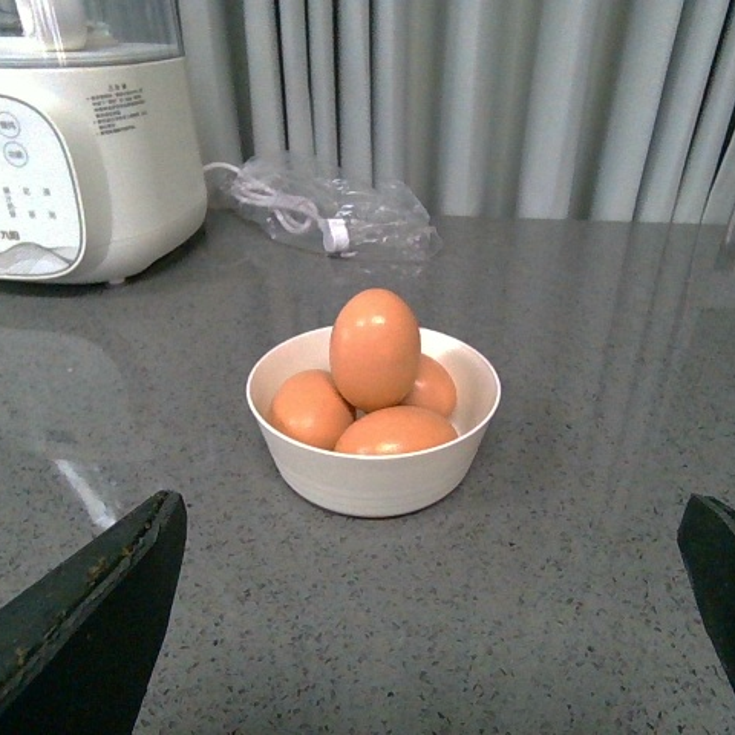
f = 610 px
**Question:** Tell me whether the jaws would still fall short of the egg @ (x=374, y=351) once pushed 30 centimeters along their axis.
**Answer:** No.

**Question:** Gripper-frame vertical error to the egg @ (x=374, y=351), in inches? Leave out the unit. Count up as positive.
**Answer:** -2.1

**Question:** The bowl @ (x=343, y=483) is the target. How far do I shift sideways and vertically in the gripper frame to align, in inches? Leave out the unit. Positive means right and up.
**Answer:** [-0.8, -3.7]

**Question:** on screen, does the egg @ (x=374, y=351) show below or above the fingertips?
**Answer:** Above.

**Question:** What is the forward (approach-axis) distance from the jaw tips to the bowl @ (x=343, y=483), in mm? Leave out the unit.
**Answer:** 119

